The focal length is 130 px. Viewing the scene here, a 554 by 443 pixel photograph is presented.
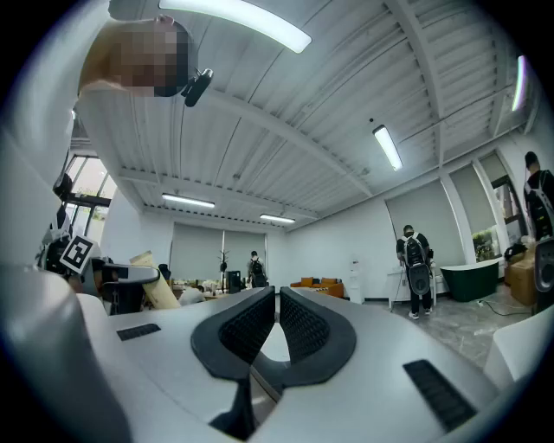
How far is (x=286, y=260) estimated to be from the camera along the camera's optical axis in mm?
5223

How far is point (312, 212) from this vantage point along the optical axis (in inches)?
166.32

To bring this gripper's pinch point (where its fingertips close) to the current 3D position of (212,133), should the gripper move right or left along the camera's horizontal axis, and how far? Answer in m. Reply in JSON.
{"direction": "left", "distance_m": 0.904}

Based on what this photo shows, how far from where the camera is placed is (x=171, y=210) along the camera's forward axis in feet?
11.430

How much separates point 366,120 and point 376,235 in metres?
2.691

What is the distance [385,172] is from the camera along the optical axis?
7.738ft

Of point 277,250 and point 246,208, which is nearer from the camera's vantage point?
point 246,208

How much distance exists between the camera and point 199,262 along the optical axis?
3769 mm

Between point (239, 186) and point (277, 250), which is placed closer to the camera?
point (239, 186)

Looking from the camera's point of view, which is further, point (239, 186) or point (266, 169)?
point (239, 186)

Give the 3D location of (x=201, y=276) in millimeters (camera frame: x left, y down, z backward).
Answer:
(2463, 1735, -3668)

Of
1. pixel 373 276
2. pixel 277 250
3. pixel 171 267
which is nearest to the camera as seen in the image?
pixel 373 276

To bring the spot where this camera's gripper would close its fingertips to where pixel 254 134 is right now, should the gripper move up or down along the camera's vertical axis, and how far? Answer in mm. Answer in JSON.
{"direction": "up", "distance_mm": 1274}

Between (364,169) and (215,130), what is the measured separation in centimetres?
232.0

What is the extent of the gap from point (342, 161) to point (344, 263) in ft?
9.059

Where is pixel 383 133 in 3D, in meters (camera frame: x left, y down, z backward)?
(-1.314, -1.105, -1.175)

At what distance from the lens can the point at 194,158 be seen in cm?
186.3

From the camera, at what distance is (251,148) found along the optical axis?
6.009ft

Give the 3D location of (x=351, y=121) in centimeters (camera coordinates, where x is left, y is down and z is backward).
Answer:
(-99.5, -138.0, -139.1)

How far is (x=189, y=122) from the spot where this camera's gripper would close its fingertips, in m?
2.118

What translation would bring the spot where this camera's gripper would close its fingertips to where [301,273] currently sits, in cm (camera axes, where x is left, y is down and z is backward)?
(-87.9, 186.8, -453.9)

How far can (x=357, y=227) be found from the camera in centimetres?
337.5

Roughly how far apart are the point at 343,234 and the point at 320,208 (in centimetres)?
107.5

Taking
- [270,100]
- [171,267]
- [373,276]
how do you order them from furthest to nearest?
1. [171,267]
2. [373,276]
3. [270,100]

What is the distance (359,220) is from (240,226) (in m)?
3.960

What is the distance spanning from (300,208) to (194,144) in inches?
125.54

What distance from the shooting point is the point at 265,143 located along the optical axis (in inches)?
69.20
